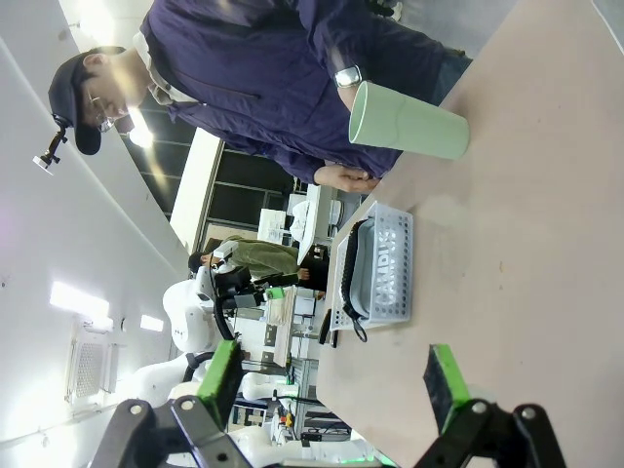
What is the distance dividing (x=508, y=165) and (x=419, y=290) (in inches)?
10.73

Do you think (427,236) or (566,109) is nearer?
(566,109)

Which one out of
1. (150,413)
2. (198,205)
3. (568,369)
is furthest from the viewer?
(198,205)

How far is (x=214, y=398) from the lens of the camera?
9.9 centimetres

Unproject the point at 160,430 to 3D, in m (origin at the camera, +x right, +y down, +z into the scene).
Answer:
(-0.041, 0.052, 0.086)

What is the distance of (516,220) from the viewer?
1.107 feet

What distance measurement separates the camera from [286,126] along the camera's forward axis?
0.686 meters

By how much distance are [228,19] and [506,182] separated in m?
0.519

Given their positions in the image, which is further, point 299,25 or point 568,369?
point 299,25

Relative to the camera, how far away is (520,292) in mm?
320

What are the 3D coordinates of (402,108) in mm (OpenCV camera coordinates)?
(116, -166, 402)

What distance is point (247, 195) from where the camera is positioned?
16.887 feet

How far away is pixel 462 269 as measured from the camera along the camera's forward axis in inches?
17.38

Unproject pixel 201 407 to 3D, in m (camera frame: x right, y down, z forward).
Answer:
(-0.030, 0.046, 0.091)

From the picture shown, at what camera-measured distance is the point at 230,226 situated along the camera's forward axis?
5.277m

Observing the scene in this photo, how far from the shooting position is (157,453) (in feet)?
0.275

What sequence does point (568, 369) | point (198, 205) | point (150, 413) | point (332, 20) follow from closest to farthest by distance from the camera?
point (150, 413) < point (568, 369) < point (332, 20) < point (198, 205)

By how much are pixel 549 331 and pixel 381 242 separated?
0.331m

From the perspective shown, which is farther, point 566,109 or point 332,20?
point 332,20

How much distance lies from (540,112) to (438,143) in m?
0.153

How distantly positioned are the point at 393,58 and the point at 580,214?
0.492 meters

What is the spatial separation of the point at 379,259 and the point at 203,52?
0.490 metres

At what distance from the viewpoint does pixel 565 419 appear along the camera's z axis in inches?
8.48
